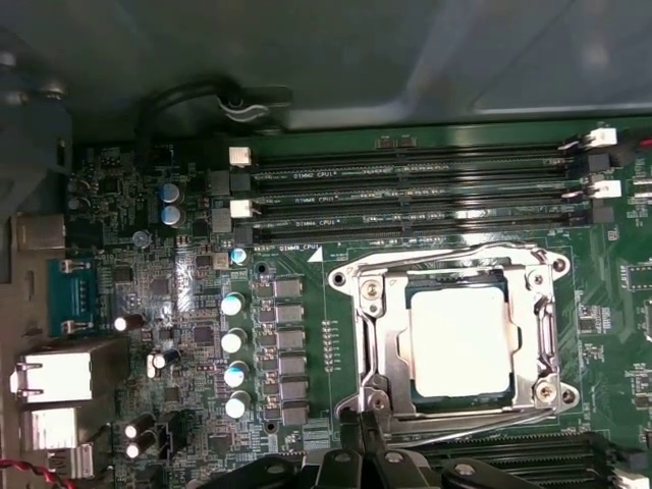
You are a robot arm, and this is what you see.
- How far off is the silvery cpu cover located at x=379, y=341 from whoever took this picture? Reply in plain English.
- The range from the camera to the silvery cpu cover located at x=379, y=341 is 6.5 inches.
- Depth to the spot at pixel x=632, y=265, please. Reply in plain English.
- The scene depth at the spot at pixel x=632, y=265 is 6.8 inches.
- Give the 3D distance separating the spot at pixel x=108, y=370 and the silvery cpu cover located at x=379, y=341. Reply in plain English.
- The distance of the spot at pixel x=108, y=370 from the silvery cpu cover located at x=379, y=341 is about 4.2 inches.
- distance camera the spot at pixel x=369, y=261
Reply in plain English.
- From the viewpoint of this photo, the spot at pixel x=369, y=261 is 6.7 inches away.
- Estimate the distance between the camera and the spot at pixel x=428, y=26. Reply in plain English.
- The depth of the spot at pixel x=428, y=26 is 4.2 inches.
